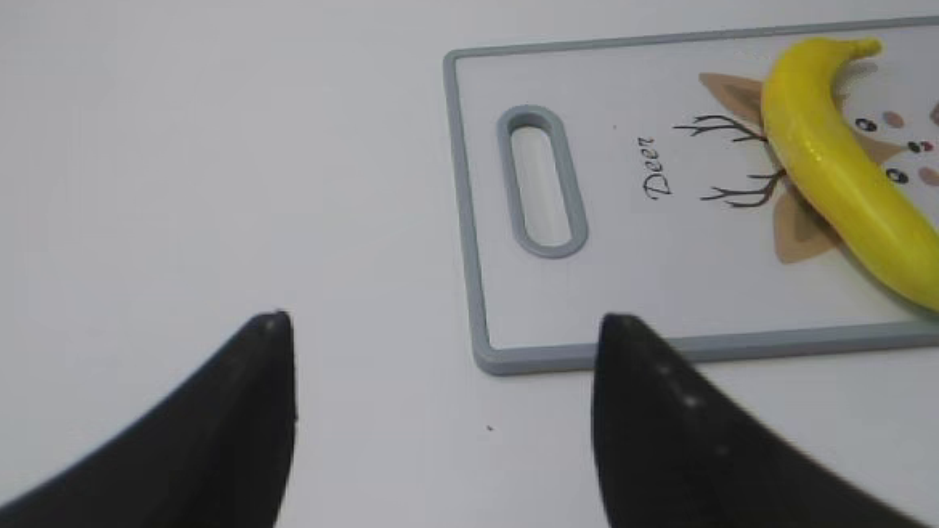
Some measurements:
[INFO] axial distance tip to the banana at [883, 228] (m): 0.244
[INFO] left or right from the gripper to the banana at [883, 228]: right
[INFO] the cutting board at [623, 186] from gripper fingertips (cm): 34.1
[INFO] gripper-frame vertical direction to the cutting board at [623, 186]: down
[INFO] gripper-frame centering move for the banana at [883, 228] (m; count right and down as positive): [0.213, 0.090]
